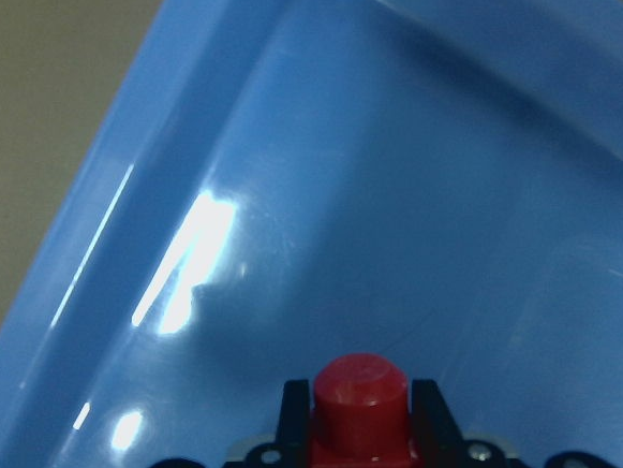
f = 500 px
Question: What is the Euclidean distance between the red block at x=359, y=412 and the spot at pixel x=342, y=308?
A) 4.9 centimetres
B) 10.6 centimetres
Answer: A

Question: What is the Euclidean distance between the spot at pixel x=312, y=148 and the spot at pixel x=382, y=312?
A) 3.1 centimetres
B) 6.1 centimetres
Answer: B

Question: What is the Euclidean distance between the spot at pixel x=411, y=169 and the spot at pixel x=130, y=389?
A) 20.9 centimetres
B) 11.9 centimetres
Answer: B

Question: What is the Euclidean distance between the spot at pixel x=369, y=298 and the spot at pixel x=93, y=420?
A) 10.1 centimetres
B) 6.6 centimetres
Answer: A

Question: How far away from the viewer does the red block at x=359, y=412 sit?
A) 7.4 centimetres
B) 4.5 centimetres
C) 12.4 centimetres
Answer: C

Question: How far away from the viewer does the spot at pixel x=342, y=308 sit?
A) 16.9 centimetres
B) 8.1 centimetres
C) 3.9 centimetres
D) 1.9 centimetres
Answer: A

